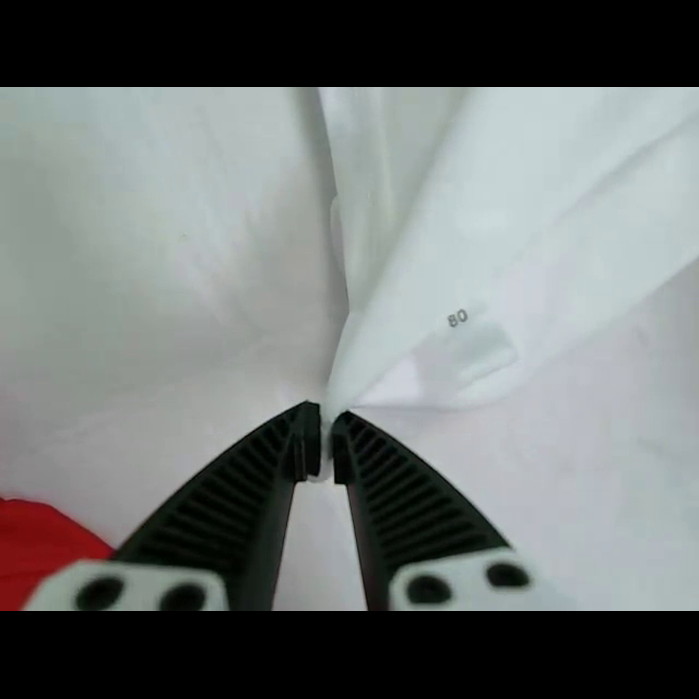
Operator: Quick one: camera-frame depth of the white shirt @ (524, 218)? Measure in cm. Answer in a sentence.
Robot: It's 15.1 centimeters away.
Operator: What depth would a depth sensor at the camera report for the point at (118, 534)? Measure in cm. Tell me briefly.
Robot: Somewhere near 21.9 centimeters.
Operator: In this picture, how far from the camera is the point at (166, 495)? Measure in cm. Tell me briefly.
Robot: 21.0 centimeters, roughly.
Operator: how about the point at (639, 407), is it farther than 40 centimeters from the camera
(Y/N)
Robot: N.
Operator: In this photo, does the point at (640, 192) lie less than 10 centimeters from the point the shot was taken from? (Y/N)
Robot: N.
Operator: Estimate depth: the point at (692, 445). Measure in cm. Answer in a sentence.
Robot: The camera is 17.3 centimeters from the point at (692, 445).
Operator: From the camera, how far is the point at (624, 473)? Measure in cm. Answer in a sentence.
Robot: The depth is 17.9 centimeters.
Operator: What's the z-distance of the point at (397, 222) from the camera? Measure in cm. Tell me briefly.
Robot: 16.0 centimeters from the camera.
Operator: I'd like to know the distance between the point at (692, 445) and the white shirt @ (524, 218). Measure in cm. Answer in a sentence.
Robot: I get 10.1 centimeters.
